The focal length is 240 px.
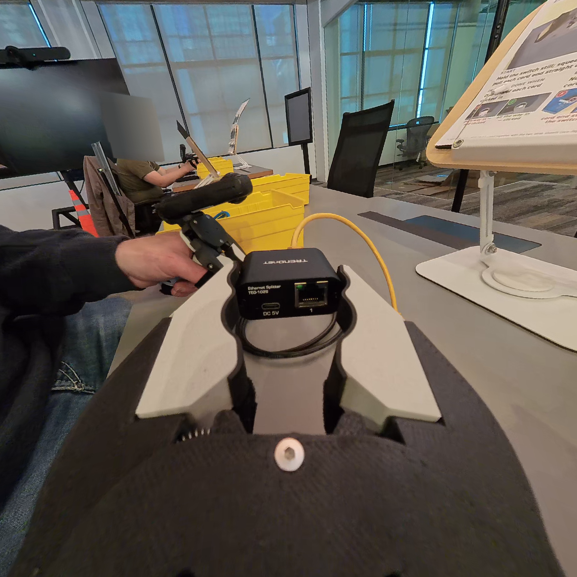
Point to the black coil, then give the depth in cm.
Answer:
(290,343), 29.3 cm

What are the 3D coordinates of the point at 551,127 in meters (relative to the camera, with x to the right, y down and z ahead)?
(0.264, -0.162, 0.244)

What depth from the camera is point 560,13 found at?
28.9 centimetres

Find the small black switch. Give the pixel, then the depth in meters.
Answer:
(281,265), 0.129 meters

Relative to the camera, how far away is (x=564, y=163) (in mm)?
228

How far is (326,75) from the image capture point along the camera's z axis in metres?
4.461

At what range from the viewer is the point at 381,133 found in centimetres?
117.7

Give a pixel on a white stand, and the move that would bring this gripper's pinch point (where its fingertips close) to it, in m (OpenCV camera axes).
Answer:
[499,281], offset (0.287, 0.005, 0.177)

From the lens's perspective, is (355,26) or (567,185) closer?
(567,185)

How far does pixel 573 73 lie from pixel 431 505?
43.2 cm

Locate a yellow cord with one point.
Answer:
(359, 231)

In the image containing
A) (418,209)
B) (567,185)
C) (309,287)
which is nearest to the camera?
(309,287)

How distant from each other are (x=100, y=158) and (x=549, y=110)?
6.790ft

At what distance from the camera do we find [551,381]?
0.213 meters

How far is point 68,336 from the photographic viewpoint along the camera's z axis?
34.3 centimetres

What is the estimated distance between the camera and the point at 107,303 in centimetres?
43.3

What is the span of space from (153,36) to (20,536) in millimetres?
5696

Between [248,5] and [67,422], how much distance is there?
235.43 inches

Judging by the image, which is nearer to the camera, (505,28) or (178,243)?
(178,243)

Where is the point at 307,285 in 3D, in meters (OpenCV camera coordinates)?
(0.009, -0.001, 0.116)

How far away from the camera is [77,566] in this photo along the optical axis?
0.037m
